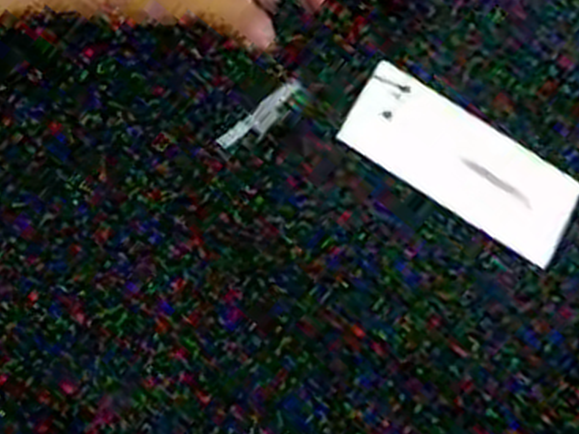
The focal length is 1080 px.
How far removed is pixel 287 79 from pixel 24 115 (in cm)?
10.4

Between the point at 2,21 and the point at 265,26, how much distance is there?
0.10m

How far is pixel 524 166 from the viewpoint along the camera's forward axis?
436 mm

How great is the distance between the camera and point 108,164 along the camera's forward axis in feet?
1.39

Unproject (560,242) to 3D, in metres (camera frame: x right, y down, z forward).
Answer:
(0.099, 0.009, 0.430)

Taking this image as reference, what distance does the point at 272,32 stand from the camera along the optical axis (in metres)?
0.42

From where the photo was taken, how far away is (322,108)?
1.426 feet

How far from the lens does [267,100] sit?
0.43 metres

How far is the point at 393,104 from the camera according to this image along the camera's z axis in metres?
0.43

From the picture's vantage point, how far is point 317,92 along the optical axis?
432mm

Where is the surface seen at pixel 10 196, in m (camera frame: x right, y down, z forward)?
(-0.109, -0.008, 0.412)

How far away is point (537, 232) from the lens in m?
0.43

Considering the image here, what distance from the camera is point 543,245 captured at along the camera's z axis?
1.412ft

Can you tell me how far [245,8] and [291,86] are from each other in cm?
3.5

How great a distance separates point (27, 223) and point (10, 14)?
0.09 m

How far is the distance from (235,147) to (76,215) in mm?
69

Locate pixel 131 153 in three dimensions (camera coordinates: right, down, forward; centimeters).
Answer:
(-6.3, -2.5, 42.6)
